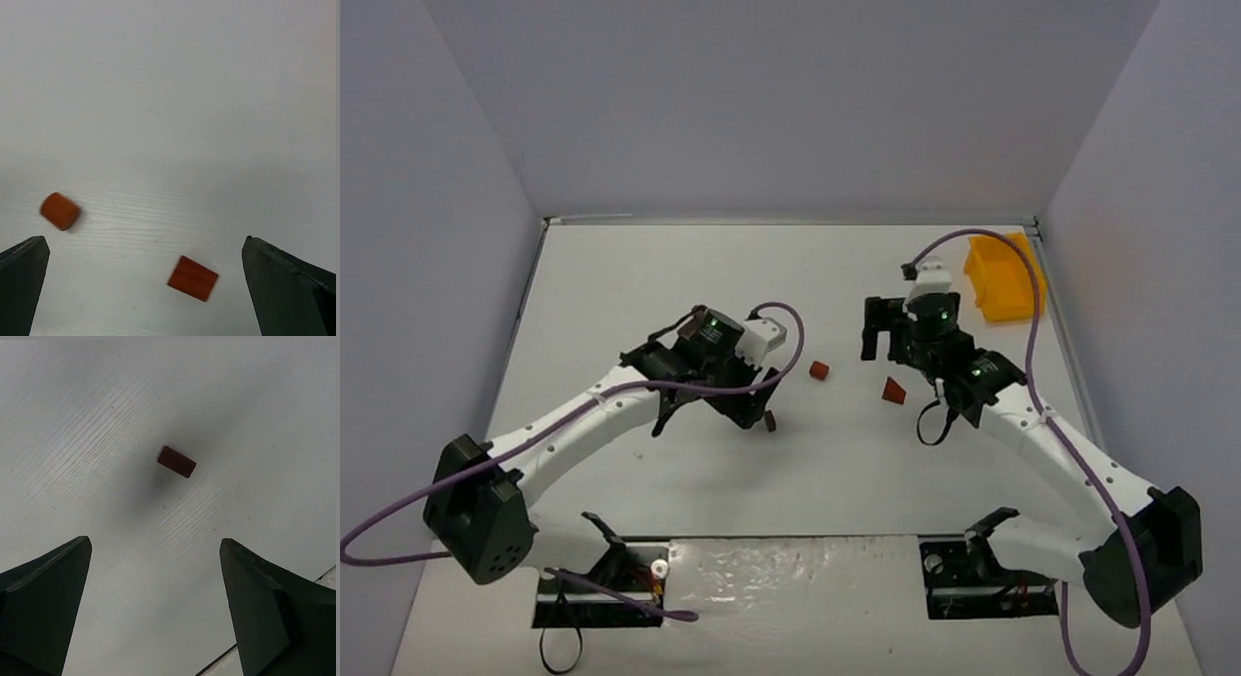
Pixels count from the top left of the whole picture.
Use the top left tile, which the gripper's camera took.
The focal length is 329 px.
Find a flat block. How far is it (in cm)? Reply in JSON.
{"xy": [194, 278], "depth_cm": 29.7}
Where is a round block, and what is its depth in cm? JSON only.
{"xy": [59, 209], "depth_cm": 31.8}
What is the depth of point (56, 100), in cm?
36.9
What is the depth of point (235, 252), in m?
0.318
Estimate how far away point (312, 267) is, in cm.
10.2
